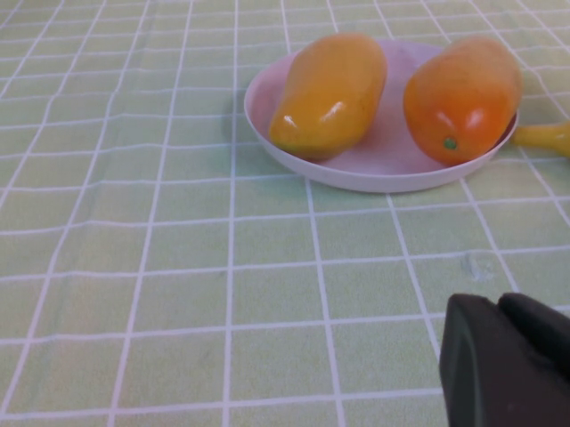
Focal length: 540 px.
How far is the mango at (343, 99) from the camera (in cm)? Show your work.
Actual size: about 6.3 cm
Endpoints: (286, 79), (376, 111)
Size in the image = sqrt((376 - 286)^2 + (111 - 79)^2) = 96 px
Depth = focal length * actual size / size in the image = 540 * 6.3 / 96 = 35.4 cm
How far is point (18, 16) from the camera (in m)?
0.58
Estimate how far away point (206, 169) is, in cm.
36.2
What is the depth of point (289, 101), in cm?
33.4
